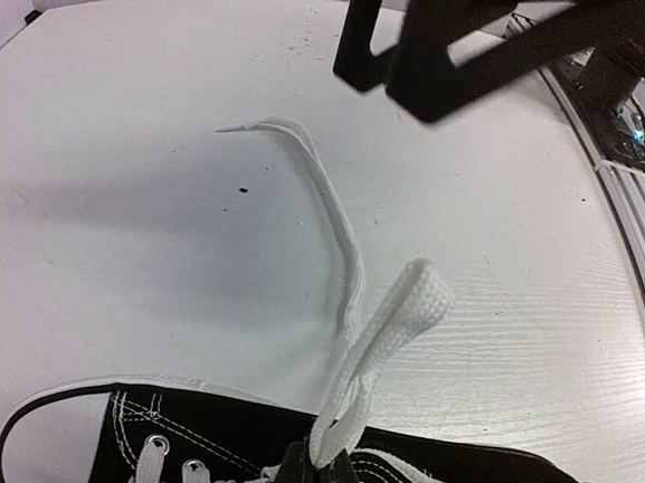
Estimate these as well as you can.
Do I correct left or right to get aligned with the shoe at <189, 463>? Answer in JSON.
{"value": "left"}
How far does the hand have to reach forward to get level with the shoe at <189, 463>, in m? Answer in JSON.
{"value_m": 0.015}
